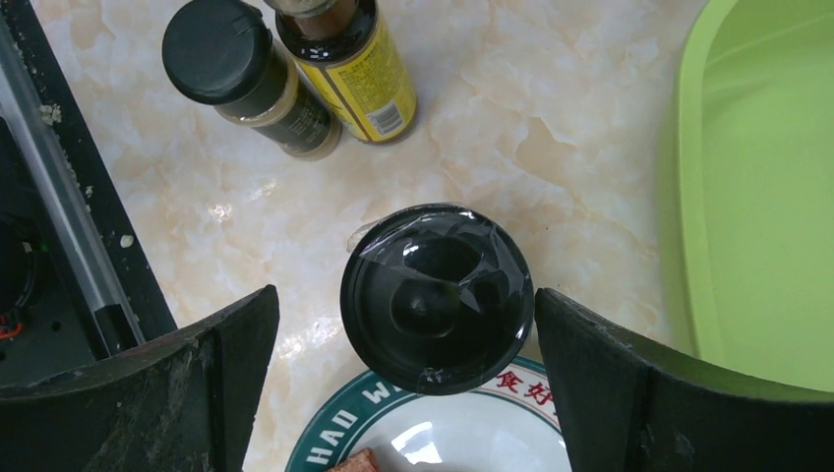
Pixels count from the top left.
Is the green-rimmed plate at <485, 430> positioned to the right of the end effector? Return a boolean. true
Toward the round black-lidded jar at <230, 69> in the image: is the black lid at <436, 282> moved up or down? up
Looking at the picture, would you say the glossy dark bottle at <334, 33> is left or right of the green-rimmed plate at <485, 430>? left
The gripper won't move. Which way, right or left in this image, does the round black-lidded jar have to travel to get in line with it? right
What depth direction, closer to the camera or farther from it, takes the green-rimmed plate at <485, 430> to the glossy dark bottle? closer
